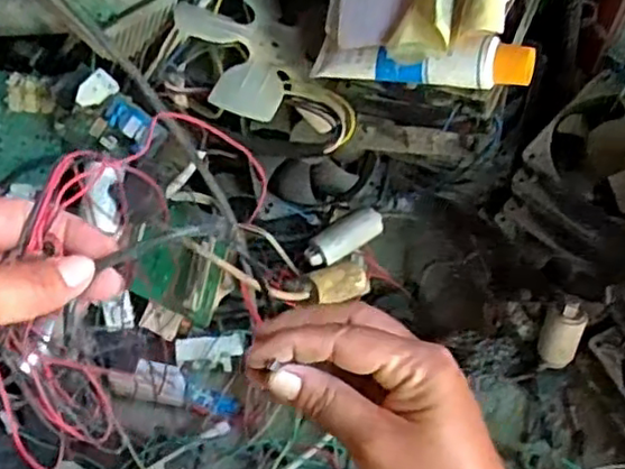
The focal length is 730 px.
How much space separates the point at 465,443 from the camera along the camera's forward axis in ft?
1.032

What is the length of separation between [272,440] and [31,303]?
0.371 meters

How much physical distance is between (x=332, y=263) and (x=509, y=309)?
0.163 meters

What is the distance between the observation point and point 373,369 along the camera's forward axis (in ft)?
1.057

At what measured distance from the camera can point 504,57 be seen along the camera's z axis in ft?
1.538

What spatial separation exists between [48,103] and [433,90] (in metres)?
0.313

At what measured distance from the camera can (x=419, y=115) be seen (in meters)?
0.530

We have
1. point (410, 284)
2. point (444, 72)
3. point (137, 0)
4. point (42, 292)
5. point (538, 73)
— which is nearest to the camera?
point (42, 292)

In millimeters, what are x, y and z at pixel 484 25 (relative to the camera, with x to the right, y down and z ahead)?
(107, -130, 449)

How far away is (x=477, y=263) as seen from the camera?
0.666m

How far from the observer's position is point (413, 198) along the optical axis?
70.1 cm

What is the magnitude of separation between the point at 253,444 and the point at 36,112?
1.081ft

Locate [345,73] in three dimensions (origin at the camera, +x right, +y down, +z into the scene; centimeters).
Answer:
(2.3, -11.3, 51.0)

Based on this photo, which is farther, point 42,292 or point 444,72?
point 444,72

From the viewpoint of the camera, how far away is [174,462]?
1.965 feet

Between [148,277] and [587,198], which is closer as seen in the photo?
[587,198]

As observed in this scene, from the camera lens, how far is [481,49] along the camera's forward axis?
46.6cm

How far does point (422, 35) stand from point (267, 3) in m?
0.190

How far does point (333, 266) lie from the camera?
0.615 m

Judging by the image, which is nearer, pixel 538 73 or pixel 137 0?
pixel 137 0

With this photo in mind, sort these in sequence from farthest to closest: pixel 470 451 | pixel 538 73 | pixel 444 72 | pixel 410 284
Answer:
1. pixel 410 284
2. pixel 538 73
3. pixel 444 72
4. pixel 470 451

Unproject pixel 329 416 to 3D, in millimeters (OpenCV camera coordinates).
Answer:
(8, 81, 323)

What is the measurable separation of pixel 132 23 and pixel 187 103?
0.280 ft
